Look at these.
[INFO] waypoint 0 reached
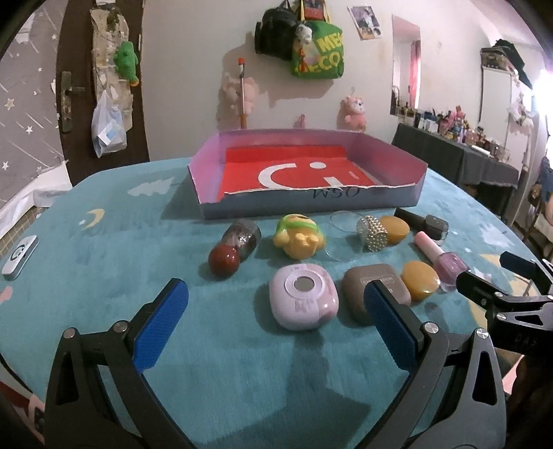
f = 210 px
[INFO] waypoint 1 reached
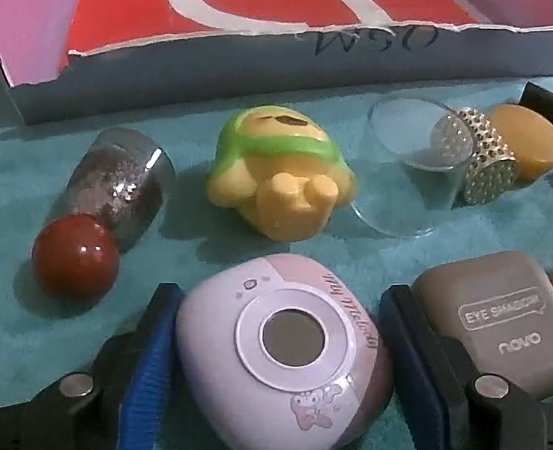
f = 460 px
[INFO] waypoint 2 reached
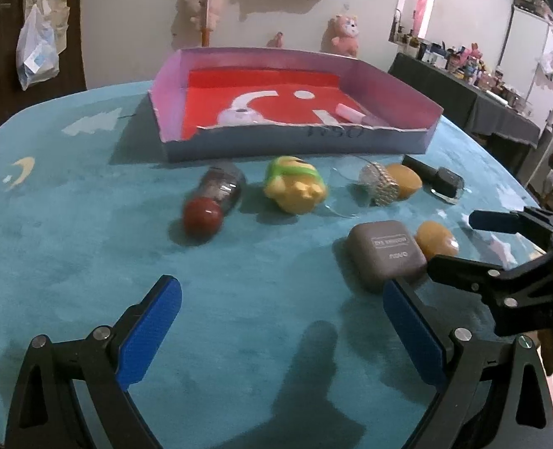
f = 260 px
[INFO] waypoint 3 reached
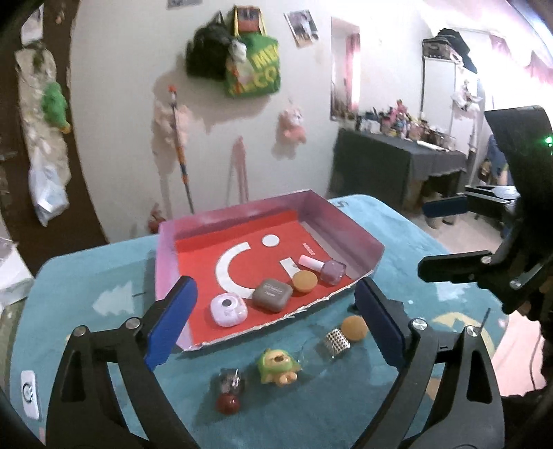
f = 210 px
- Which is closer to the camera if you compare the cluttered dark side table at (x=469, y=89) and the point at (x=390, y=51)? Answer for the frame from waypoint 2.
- the cluttered dark side table at (x=469, y=89)
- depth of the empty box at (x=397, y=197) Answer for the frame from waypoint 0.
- about 0.259 m
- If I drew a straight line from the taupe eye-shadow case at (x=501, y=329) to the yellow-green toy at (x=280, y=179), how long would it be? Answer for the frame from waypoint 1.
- about 0.075 m
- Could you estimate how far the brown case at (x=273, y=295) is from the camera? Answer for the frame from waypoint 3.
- about 0.282 m
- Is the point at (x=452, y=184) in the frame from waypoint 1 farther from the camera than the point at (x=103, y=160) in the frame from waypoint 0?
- no
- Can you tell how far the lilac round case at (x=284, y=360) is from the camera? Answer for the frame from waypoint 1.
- about 0.096 m
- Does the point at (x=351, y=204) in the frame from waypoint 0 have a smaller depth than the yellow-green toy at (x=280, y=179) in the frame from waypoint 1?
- no
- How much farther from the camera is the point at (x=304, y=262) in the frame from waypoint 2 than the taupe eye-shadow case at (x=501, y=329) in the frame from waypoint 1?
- 0.047 m
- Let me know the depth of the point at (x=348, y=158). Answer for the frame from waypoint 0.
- about 0.441 m
